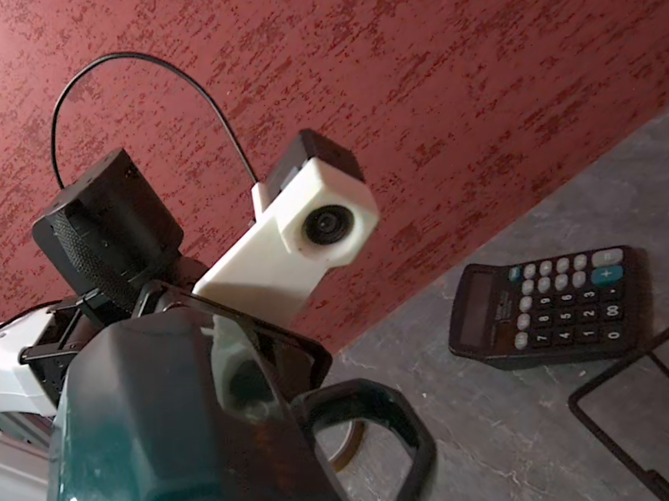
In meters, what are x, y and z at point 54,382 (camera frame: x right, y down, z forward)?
(-0.178, 0.078, 0.295)

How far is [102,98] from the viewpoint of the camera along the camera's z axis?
598 mm

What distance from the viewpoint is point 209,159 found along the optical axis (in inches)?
25.64

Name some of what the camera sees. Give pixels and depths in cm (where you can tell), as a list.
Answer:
- calculator [548,306]: 53.3 cm
- handle [372,461]

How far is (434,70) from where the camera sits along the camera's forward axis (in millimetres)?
679

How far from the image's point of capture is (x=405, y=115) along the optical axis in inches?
27.16

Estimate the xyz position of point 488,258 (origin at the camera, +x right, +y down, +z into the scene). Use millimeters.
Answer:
(171, 14, 669)

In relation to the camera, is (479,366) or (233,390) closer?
(233,390)

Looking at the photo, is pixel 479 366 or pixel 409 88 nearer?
pixel 479 366

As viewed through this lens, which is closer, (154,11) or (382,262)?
(154,11)

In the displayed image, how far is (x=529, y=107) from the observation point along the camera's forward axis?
0.721 m

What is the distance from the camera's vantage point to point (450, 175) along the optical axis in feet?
2.396

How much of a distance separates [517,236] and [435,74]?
20.2cm

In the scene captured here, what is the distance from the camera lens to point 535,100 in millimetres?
721

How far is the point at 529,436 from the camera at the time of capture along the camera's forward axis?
46.8 centimetres

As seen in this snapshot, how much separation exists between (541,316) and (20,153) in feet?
1.981

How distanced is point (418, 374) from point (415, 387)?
0.016 m

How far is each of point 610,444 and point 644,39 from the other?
56.2cm
